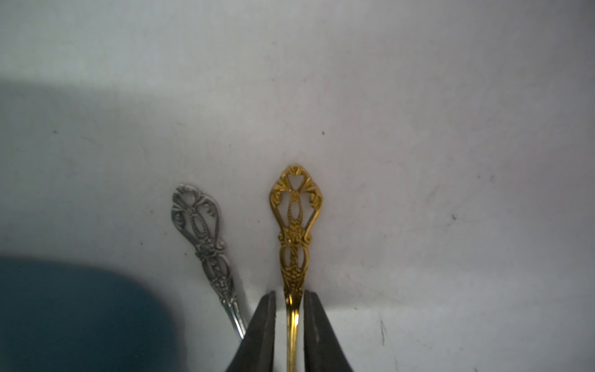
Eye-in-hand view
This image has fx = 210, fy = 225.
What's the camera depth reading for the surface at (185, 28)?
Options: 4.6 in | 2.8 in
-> 2.8 in
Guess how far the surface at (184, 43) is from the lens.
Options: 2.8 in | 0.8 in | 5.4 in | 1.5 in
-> 2.8 in
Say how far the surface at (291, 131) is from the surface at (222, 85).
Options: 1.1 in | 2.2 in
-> 1.1 in
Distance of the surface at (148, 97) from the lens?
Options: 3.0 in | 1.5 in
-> 3.0 in
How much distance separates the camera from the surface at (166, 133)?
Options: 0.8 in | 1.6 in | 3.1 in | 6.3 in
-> 3.1 in
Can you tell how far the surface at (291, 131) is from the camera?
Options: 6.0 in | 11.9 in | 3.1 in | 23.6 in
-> 3.1 in
